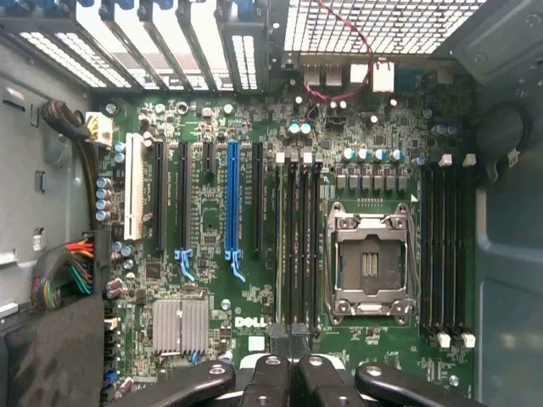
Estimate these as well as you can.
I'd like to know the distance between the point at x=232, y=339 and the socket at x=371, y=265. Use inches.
5.3 inches
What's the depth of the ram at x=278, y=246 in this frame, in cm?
28.1 centimeters
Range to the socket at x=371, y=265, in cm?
28.3 centimeters
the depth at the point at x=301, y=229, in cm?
28.3 centimeters
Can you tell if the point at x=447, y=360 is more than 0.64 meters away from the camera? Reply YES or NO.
NO
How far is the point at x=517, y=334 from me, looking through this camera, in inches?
9.4 inches
